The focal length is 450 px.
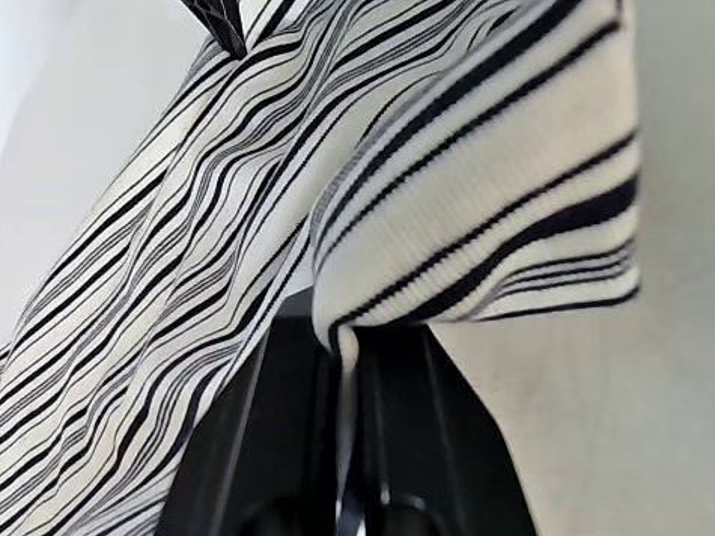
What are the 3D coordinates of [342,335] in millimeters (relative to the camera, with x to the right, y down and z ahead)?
(-2, 10, 64)

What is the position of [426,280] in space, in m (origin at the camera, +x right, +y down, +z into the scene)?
(0.009, 0.002, 0.062)

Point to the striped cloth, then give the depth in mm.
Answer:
[480,172], 60 mm

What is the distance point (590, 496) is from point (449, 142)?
84 millimetres

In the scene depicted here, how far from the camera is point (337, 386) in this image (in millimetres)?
63

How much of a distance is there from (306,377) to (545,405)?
0.069m

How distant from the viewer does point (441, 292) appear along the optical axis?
63mm

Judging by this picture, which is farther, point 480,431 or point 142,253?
point 142,253

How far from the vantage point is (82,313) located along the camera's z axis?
0.220 metres

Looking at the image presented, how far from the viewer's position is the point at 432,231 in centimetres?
6.1

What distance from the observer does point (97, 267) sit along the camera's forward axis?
0.740 feet

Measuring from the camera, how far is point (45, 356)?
9.10 inches

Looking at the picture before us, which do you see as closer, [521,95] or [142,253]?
[521,95]

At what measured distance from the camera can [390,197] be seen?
0.203 ft

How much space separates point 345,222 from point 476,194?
0.060 ft

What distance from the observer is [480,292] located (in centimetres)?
6.8

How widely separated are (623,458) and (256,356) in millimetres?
82
